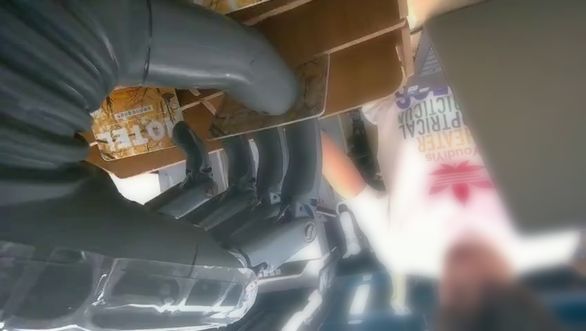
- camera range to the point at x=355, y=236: 2.2 metres
